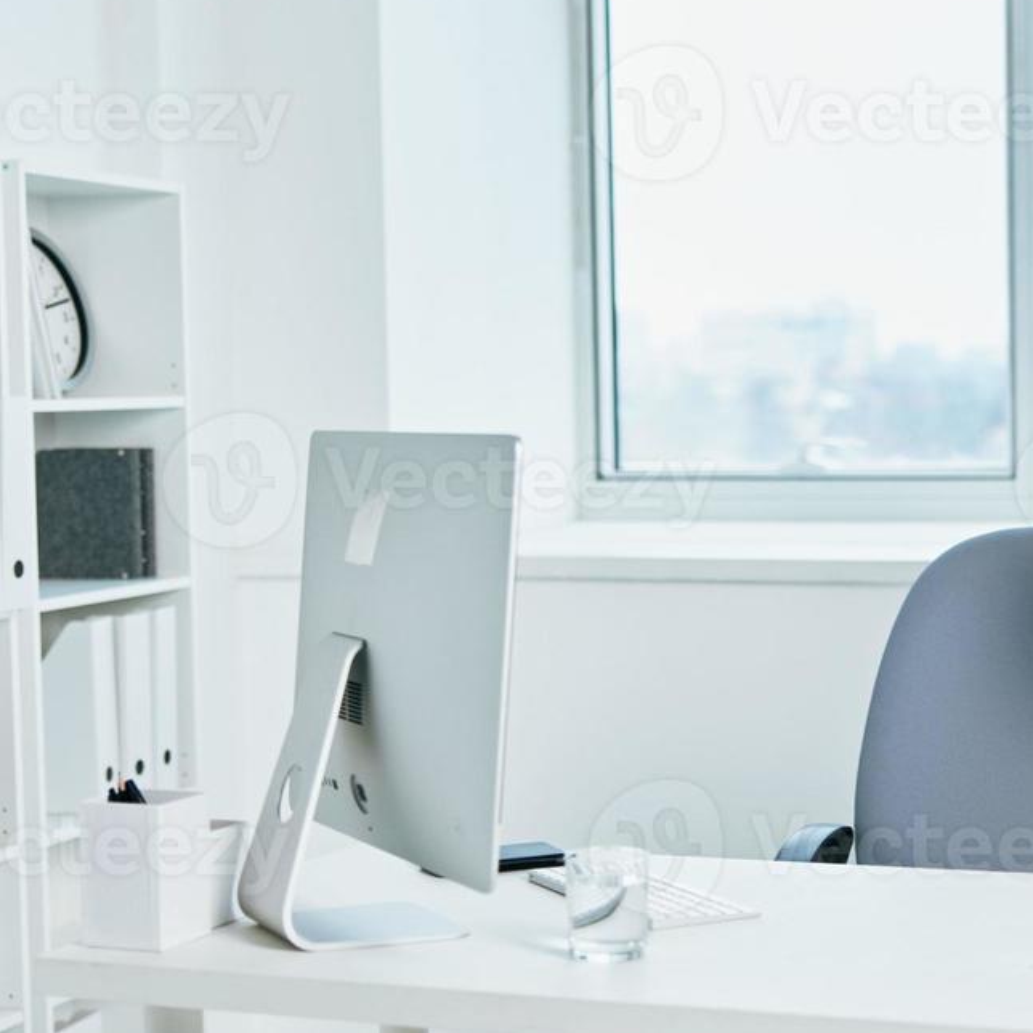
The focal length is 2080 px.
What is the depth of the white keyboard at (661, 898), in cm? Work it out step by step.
Opposite edges: (526, 875), (757, 916)
Physical span ≈ 24.2 cm
Apparent span = sqrt((757 - 526)^2 + (916 - 875)^2) = 235 px
Distance from the camera = focal length * physical span / apparent span = 2080 * 24.2 / 235 = 214.2 cm
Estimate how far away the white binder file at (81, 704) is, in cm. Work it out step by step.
Opposite edges: (69, 620), (79, 810)
Physical span ≈ 29.7 cm
Apparent span = sqrt((79 - 69)^2 + (810 - 620)^2) = 190 px
Distance from the camera = focal length * physical span / apparent span = 2080 * 29.7 / 190 = 325.1 cm
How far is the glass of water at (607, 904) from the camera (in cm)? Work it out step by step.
Opposite edges: (607, 846), (607, 963)
Physical span ≈ 11.0 cm
Apparent span = 963 - 846 = 117 px
Distance from the camera = focal length * physical span / apparent span = 2080 * 11.0 / 117 = 195.6 cm
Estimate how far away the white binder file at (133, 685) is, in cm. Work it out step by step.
Opposite edges: (137, 611), (136, 778)
Physical span ≈ 27.1 cm
Apparent span = sqrt((137 - 136)^2 + (778 - 611)^2) = 167 px
Distance from the camera = focal length * physical span / apparent span = 2080 * 27.1 / 167 = 337.5 cm
